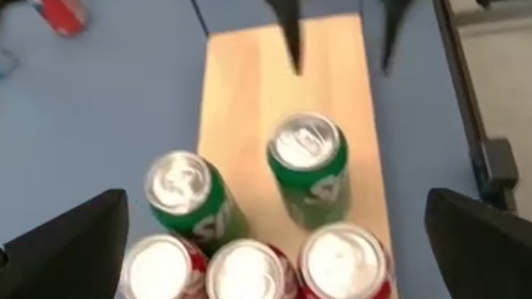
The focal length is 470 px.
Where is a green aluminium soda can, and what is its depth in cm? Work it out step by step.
Location: (308, 146)
Endpoints: (277, 180), (347, 157)
Span in pixels = √((347 − 277)² + (180 − 157)²) = 74 px
Real span ≈ 5.7 cm
Depth = focal length × real span / span in pixels = 470 × 5.7 / 74 = 36.2 cm
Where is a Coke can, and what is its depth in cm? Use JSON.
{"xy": [164, 270], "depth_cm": 33.4}
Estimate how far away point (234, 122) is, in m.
0.536
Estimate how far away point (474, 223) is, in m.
0.087
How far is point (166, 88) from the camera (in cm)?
65.5
